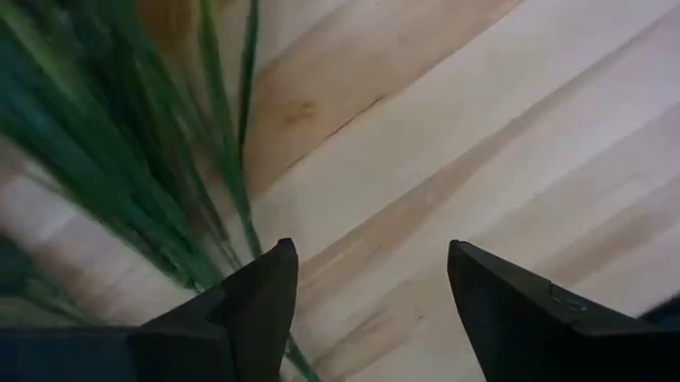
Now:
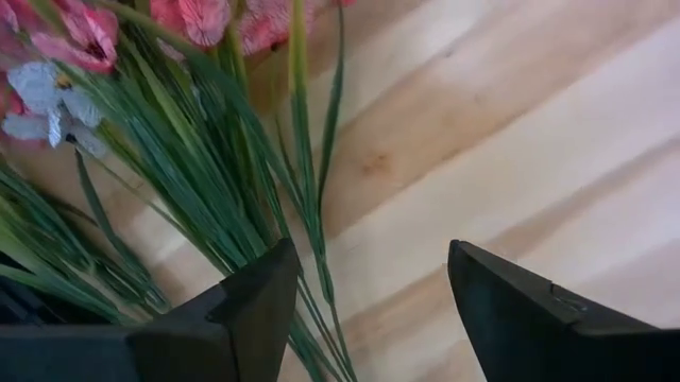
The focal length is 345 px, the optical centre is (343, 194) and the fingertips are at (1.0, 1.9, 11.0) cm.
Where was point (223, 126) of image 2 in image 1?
[111, 65]
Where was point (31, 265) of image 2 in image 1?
out of view
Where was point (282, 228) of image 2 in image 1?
[199, 188]
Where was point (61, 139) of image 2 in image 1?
out of view
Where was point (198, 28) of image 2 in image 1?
out of view
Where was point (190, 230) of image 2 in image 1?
[81, 199]
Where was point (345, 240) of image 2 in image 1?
[272, 196]
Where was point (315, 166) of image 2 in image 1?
[233, 117]
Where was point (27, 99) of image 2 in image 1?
out of view
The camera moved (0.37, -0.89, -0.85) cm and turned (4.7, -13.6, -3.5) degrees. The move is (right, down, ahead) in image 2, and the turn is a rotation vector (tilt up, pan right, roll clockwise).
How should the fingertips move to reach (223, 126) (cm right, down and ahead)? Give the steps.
In image 1: (111, 65)
Lens distortion: small
Without the rotation = (111, 65) rotated by (-4.7, 13.6, 3.5) degrees = (225, 99)
Parallax in y = 99 - 126 = -27 px
Pixels from centre = 99 - 194 = -95 px
Depth = (focal length * move down - pixels from centre * move ahead) / parallax = (345 * (-0.89) - (-95) * (-0.85)) / (-27) = (-307.05 - 80.75) / (-27) = -387.8 / (-27) = 14.4 cm
Right of the camera = (x - centre x) * depth / focal length = (223 - 343) * 14.4 / 345 = -5.0 cm
Down from the camera = (y - centre y) * depth / focal length = (126 - 194) * 14.4 / 345 = -2.8 cm
Offset = (right, down, depth) - fingertips = (-5.0, -2.8, 14.4) - (1.0, 1.9, 11.0) = (-6.0, -4.7, 3.4) cm
Would closing now pinch that exact spot? no
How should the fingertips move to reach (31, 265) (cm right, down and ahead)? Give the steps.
In image 1: out of view, so can't triangulate
Estimated depth ≈ 15.7 cm
Right of the camera ≈ -14.4 cm
Down from the camera ≈ 3.3 cm
Offset = (right, down, depth) - fingertips = (-14.4, 3.3, 15.7) - (1.0, 1.9, 11.0) = (-15.4, 1.4, 4.7) cm
Would closing now pinch that exact spot? no
